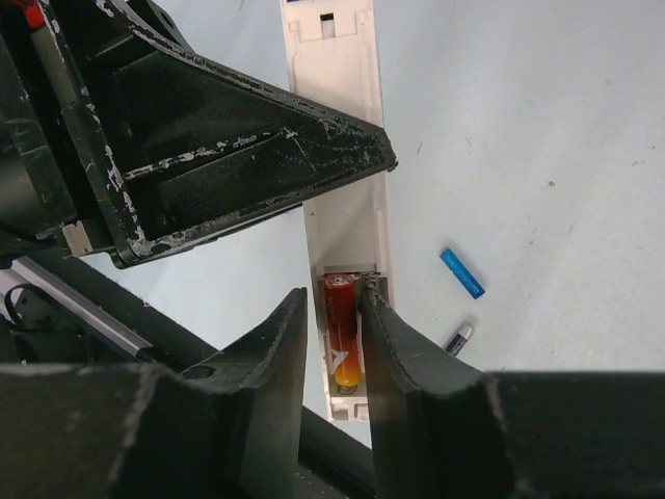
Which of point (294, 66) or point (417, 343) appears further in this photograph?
point (294, 66)

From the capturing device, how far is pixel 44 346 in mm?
360

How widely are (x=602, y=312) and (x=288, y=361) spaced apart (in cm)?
28.0

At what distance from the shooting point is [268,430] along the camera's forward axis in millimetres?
68

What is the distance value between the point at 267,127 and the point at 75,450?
0.359 ft

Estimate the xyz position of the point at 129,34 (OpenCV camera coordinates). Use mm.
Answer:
(-60, -63, 117)

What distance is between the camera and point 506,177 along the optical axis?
31.5 cm

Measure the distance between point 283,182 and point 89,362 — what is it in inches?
13.78

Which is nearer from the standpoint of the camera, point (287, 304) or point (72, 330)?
point (287, 304)

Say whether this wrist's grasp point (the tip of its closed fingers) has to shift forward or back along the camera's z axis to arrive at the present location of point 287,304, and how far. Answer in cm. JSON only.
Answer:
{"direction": "back", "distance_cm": 2.3}

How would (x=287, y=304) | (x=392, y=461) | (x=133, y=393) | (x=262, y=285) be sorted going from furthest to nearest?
1. (x=262, y=285)
2. (x=287, y=304)
3. (x=392, y=461)
4. (x=133, y=393)

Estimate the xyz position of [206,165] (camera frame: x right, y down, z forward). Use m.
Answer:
(-0.041, -0.027, 0.128)

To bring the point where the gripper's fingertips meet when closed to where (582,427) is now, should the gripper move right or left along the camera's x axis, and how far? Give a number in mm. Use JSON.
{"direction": "right", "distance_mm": 20}

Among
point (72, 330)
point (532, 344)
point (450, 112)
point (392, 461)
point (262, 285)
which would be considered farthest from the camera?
point (72, 330)

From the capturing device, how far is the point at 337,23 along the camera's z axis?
127 millimetres

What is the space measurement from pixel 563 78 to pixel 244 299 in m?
0.318

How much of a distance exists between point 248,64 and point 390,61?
0.454 feet

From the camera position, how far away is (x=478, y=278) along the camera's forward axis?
0.313 metres

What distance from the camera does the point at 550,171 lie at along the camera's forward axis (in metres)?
0.306

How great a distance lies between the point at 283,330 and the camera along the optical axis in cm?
10.3

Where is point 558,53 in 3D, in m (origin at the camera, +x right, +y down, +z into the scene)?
(0.173, -0.155, 0.313)

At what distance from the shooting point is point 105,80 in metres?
0.121

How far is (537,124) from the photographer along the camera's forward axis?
0.312 meters

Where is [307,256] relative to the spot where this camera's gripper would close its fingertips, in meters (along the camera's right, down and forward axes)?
(-0.025, -0.013, 0.205)

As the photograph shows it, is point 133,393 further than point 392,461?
No

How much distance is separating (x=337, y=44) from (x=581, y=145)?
25.4 cm

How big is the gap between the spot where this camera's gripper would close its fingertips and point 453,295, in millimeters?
192
